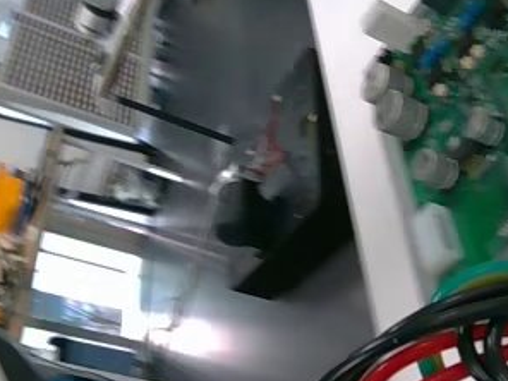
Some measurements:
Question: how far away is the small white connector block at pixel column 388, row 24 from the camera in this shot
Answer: Approximately 295 mm.

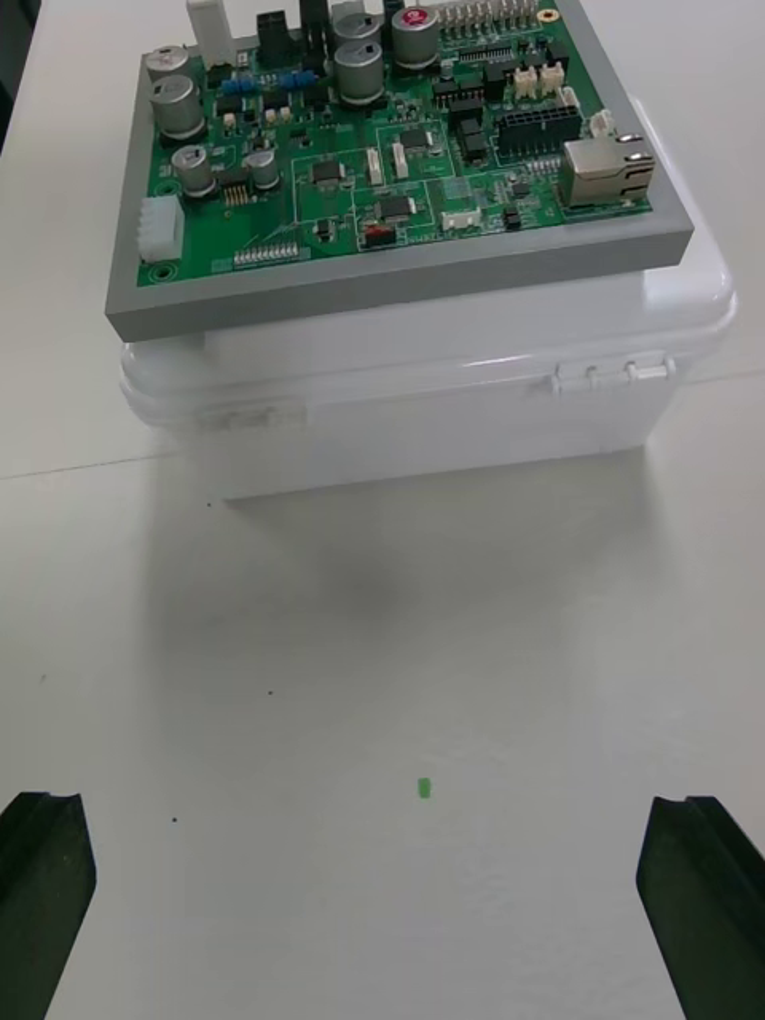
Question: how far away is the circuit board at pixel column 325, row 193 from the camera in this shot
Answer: Approximately 220 mm.

